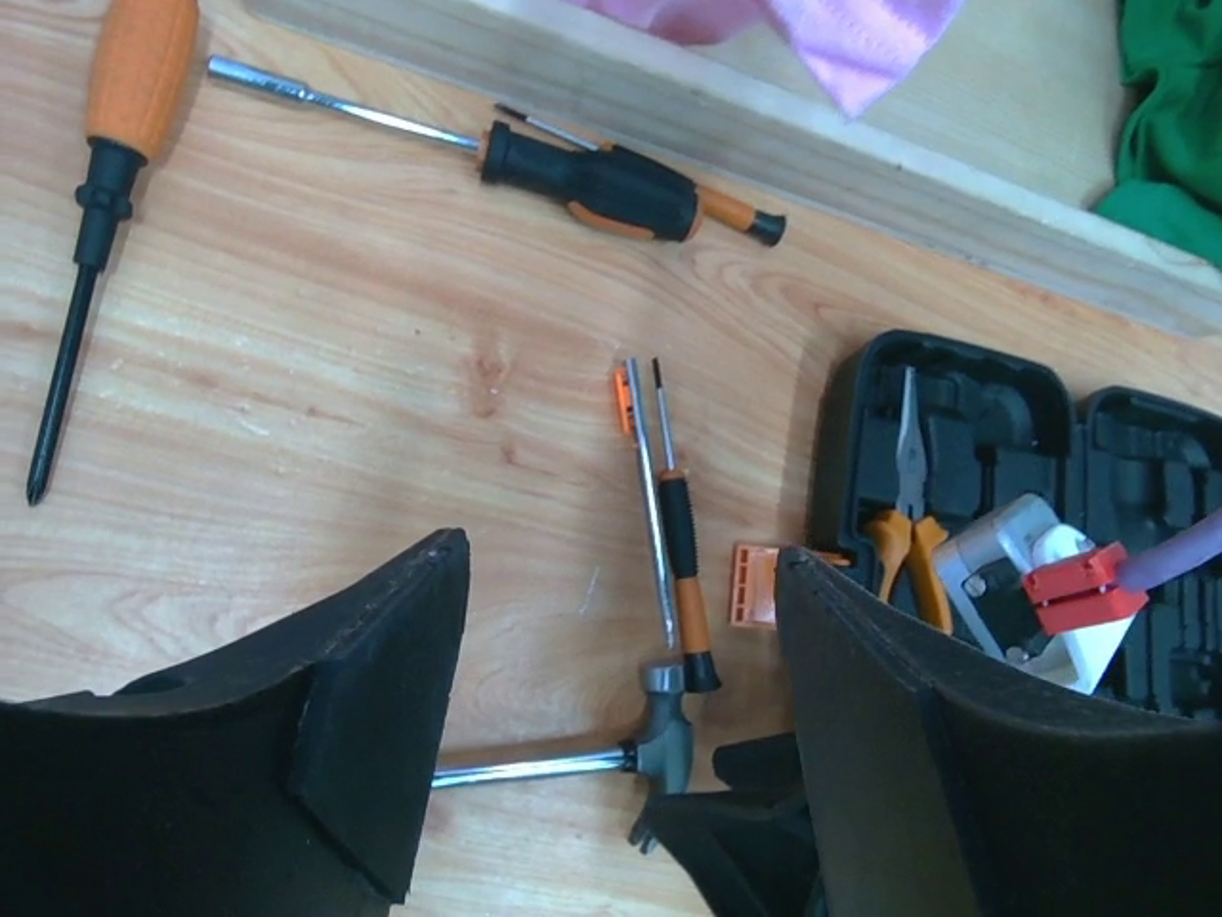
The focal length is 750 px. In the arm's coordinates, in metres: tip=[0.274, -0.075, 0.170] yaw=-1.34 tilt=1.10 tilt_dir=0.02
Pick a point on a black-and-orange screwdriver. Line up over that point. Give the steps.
Black-and-orange screwdriver: at (142, 58)
Going straight down, the gripper lands at: (471, 578)
Offset right in the picture ≈ -0.127 m
Offset up in the picture ≈ 0.168 m
Picture right, in the arm's axes = (cos(yaw), sin(yaw)) = (cos(-1.34), sin(-1.34)) = (0.229, -0.973)
Picture up, in the arm's axes = (-sin(yaw), cos(yaw)) = (0.973, 0.229)
Move = offset right × picture right + offset up × picture up = -0.127 × (0.229, -0.973) + 0.168 × (0.973, 0.229) = (0.134, 0.162) m
Target = tip + move = (0.274, -0.075) + (0.134, 0.162) = (0.408, 0.087) m
Length of the move = √(0.134² + 0.162²) = 0.210 m
Lined up before moving (within 0.02 m)? 0.210 ≥ 0.02, so no
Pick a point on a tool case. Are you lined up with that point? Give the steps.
Tool case: at (1127, 463)
Going straight down, the gripper lands at: (471, 578)
Offset right in the picture ≈ 0.367 m
Offset up in the picture ≈ 0.077 m
Picture right, in the arm's axes = (cos(yaw), sin(yaw)) = (cos(-1.34), sin(-1.34)) = (0.229, -0.973)
Picture up, in the arm's axes = (-sin(yaw), cos(yaw)) = (0.973, 0.229)
Move = offset right × picture right + offset up × picture up = 0.367 × (0.229, -0.973) + 0.077 × (0.973, 0.229) = (0.159, -0.339) m
Target = tip + move = (0.274, -0.075) + (0.159, -0.339) = (0.433, -0.414) m
Length of the move = √(0.159² + (-0.339)²) = 0.374 m
Lined up (within 0.02 m)? 0.374 ≥ 0.02, so no
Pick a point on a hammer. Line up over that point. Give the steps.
Hammer: at (655, 753)
Going straight down, the gripper lands at: (471, 578)
Offset right in the picture ≈ 0.074 m
Offset up in the picture ≈ -0.067 m
Picture right, in the arm's axes = (cos(yaw), sin(yaw)) = (cos(-1.34), sin(-1.34)) = (0.229, -0.973)
Picture up, in the arm's axes = (-sin(yaw), cos(yaw)) = (0.973, 0.229)
Move = offset right × picture right + offset up × picture up = 0.074 × (0.229, -0.973) + (-0.067) × (0.973, 0.229) = (-0.048, -0.087) m
Target = tip + move = (0.274, -0.075) + (-0.048, -0.087) = (0.226, -0.162) m
Length of the move = √((-0.048)² + (-0.087)²) = 0.099 m
Lined up before moving (within 0.02 m)? 0.099 ≥ 0.02, so no
